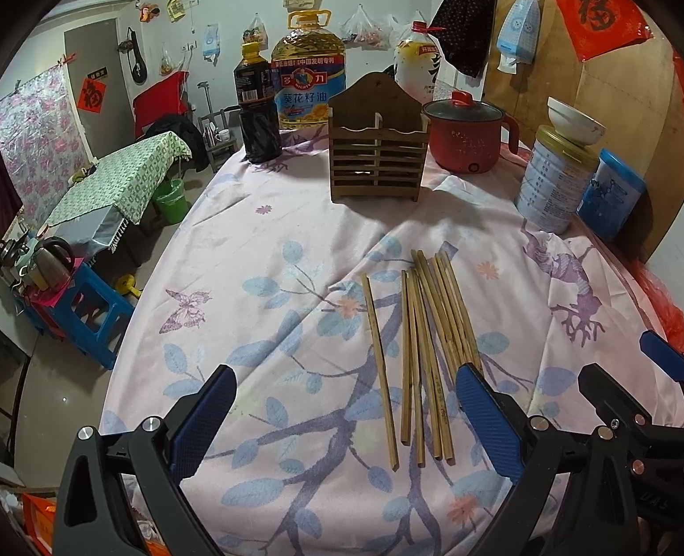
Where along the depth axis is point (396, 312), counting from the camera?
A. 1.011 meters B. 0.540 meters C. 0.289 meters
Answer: C. 0.289 meters
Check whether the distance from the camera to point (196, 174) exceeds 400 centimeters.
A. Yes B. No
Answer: B. No
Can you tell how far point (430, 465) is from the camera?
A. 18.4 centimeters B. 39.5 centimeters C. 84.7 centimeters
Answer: A. 18.4 centimeters
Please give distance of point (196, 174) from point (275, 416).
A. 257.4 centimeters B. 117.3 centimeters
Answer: A. 257.4 centimeters
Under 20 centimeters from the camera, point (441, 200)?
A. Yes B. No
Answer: B. No
